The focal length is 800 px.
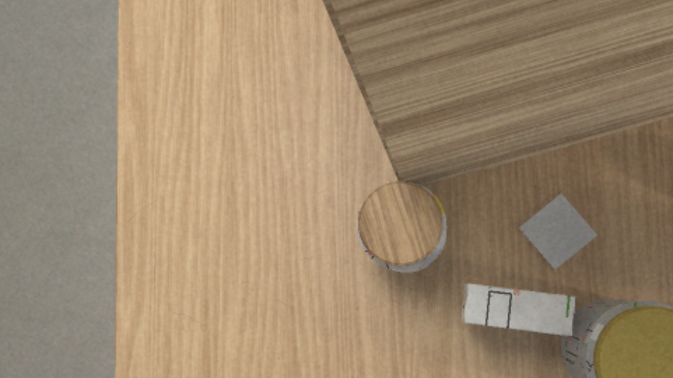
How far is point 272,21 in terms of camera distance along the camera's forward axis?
0.727 meters

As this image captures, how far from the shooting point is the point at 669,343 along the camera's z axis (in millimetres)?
512

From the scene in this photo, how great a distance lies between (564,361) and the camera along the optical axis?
64.6cm

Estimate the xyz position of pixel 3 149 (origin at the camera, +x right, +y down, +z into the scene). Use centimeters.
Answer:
(-69.5, -8.3, 168.0)

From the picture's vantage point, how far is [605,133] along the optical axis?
26.14 inches

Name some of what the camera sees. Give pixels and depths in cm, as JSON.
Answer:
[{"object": "jar", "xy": [638, 357], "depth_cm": 51.3}, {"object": "tile", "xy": [557, 231], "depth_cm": 66.8}]

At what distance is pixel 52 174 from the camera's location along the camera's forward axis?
165.9 cm

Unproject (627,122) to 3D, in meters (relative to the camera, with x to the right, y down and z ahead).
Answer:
(0.231, -0.053, 0.635)

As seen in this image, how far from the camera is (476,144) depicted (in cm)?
55.1

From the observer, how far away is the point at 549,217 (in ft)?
2.198

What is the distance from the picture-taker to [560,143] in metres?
0.651
